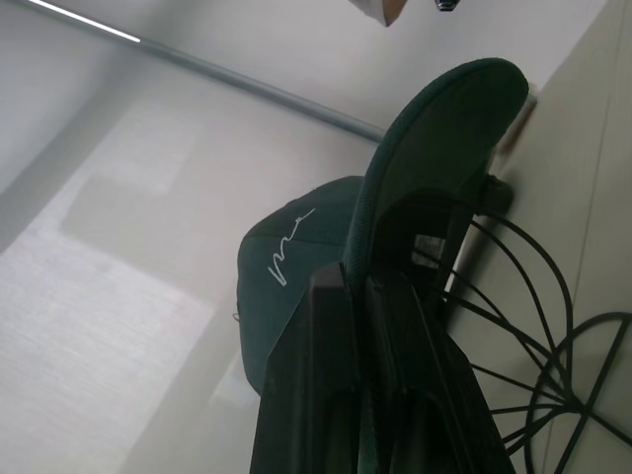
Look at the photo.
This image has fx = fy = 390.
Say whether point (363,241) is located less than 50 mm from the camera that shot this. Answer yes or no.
no
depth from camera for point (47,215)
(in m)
0.823 m
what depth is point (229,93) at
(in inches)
35.0 in
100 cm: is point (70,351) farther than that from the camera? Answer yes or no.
no
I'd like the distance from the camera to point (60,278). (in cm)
77.7 cm
